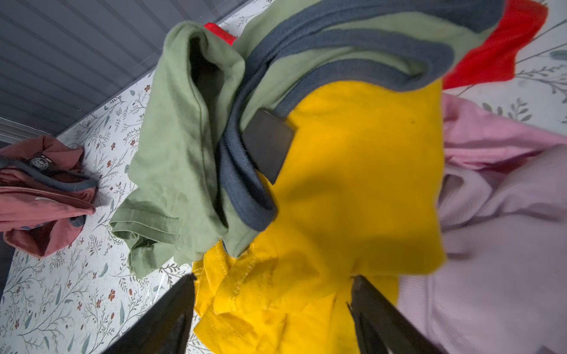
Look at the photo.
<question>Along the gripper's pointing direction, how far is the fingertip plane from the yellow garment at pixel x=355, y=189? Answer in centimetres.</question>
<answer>2.9 cm</answer>
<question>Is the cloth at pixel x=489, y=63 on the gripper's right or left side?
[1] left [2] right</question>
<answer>2</answer>
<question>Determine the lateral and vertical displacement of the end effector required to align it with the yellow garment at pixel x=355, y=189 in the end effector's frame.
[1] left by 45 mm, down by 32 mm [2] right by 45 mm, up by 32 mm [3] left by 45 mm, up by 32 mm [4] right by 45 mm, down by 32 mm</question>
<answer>2</answer>
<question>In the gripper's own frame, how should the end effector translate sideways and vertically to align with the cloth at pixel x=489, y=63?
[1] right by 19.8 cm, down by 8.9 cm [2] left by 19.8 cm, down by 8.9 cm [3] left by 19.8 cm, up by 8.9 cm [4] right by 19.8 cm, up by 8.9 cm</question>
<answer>4</answer>
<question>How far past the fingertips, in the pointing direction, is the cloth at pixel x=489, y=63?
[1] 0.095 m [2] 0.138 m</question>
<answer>2</answer>
